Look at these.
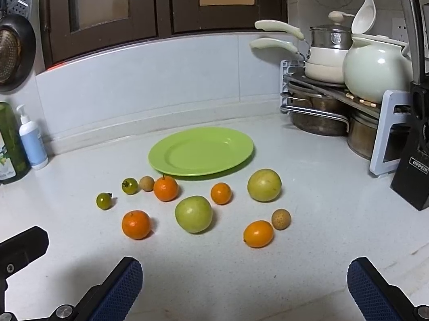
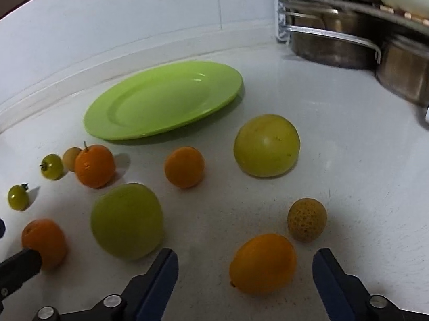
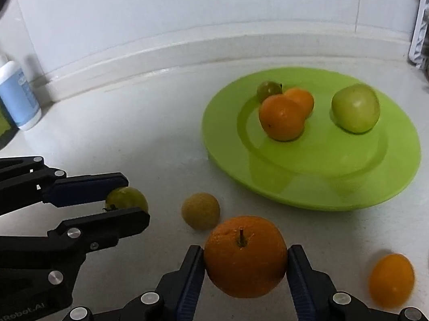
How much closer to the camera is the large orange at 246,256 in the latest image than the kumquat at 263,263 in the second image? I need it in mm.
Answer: 21 mm
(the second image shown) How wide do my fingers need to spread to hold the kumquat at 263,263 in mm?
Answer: 39 mm
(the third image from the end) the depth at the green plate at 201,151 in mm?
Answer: 526 mm
